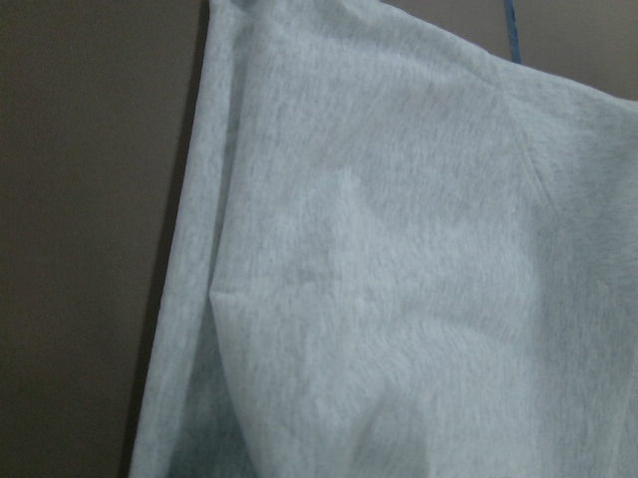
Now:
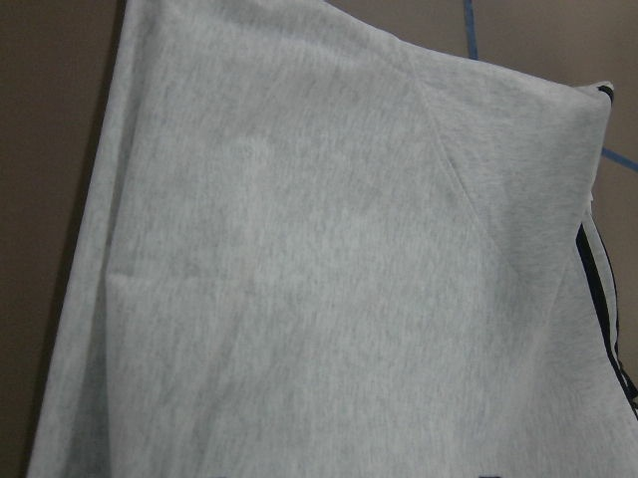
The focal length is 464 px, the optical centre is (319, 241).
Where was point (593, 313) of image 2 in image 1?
out of view
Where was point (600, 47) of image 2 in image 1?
out of view
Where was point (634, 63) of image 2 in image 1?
out of view
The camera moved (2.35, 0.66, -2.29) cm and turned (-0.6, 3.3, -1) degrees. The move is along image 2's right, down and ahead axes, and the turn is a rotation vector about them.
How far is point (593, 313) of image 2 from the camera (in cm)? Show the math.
Same point in image 1: out of view, so can't triangulate
Estimated depth ≈ 35.5 cm
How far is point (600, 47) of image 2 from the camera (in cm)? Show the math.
Same point in image 1: out of view, so can't triangulate
Estimated depth ≈ 48.5 cm
